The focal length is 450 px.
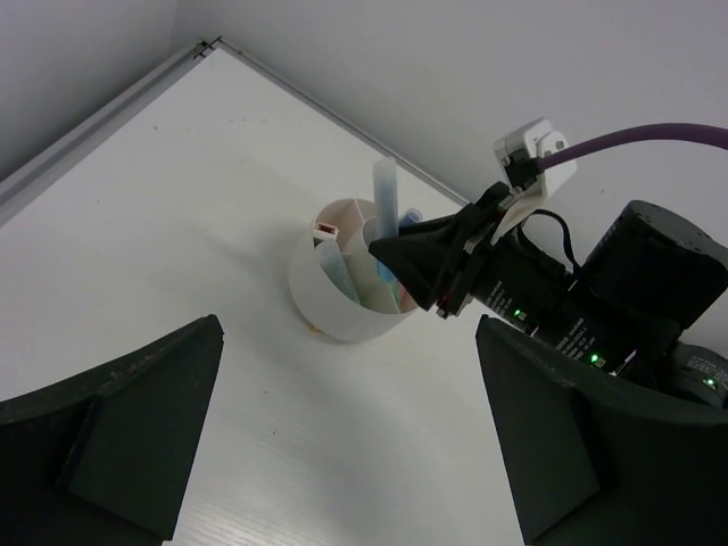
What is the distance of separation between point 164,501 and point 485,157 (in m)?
0.776

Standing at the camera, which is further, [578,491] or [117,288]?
[117,288]

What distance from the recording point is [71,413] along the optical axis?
0.076 metres

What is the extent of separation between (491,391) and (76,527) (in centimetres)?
10.6

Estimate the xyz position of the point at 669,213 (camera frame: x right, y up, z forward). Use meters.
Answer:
(0.192, 0.039, 0.282)

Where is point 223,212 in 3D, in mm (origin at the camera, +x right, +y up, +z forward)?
(-171, 73, 526)

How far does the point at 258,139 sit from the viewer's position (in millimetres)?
618

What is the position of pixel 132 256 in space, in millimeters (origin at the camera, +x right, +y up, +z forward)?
(-237, 17, 444)

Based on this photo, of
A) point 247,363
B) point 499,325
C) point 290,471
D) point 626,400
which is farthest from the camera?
point 247,363

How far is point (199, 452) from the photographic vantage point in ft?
1.251

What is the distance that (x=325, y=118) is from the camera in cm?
71.8

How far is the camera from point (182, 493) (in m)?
0.120

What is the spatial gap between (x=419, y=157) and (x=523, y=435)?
75.7 cm

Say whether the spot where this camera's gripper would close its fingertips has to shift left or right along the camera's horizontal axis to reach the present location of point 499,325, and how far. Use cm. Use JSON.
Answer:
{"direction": "right", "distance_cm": 4.6}

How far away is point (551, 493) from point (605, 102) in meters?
0.743

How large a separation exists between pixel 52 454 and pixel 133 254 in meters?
0.421

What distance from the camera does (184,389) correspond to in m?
0.121

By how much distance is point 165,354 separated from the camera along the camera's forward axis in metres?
0.110

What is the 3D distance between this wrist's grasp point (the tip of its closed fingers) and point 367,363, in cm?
37.4

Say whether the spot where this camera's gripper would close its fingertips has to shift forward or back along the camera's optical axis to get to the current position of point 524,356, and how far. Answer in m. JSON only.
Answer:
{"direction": "back", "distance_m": 0.043}

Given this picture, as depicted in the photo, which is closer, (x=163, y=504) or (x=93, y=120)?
(x=163, y=504)

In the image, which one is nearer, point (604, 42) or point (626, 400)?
point (626, 400)

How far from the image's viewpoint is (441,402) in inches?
21.12

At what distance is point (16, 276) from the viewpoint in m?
0.384

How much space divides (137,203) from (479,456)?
18.91 inches

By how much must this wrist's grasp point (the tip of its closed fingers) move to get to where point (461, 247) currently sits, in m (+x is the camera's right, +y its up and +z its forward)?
(0.072, 0.037, 0.165)

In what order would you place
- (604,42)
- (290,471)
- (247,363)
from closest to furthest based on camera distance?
1. (290,471)
2. (247,363)
3. (604,42)
